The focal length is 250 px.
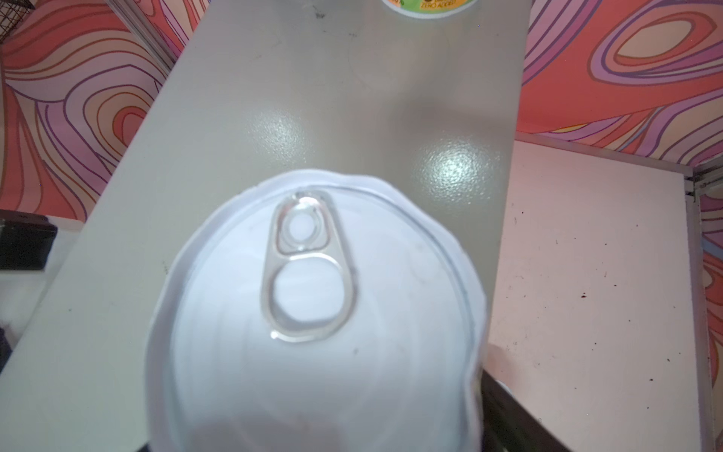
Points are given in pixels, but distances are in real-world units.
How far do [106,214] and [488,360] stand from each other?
49.8cm

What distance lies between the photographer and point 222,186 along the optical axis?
139 millimetres

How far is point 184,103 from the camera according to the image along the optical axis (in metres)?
0.157

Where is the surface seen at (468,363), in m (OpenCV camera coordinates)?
(0.039, 0.041, 0.080)

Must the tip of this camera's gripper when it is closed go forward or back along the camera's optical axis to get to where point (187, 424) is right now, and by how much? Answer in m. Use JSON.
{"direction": "back", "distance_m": 0.029}

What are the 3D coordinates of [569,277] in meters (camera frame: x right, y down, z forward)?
(0.382, 0.084, 0.433)

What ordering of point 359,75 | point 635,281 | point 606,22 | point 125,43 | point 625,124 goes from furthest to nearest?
1. point 125,43
2. point 625,124
3. point 635,281
4. point 606,22
5. point 359,75

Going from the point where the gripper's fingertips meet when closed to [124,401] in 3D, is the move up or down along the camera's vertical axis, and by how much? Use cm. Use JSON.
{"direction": "down", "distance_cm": 2.3}

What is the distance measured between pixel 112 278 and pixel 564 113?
0.672 metres

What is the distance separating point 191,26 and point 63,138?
34.8 centimetres

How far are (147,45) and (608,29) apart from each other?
0.908 meters

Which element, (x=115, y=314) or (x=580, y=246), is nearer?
(x=115, y=314)

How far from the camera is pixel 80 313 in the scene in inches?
4.93

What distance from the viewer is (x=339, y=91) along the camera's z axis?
0.149 m

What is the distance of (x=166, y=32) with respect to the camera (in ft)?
1.980

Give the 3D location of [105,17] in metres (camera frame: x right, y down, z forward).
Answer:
(-0.510, -0.414, 0.536)

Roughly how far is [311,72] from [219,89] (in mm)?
58

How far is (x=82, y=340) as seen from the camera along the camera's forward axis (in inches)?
4.77

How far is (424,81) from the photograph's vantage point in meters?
0.145

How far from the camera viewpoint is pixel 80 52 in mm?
513

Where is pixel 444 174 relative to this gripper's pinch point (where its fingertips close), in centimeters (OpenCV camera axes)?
(5.1, -7.5, 3.5)

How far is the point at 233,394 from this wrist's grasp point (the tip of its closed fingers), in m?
0.038

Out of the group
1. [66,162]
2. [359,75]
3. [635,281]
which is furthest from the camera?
[66,162]

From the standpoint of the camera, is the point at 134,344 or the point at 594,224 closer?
the point at 134,344

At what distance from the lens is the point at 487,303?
0.104 metres

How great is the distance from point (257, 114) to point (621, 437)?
61.0 centimetres

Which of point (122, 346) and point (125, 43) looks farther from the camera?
point (125, 43)
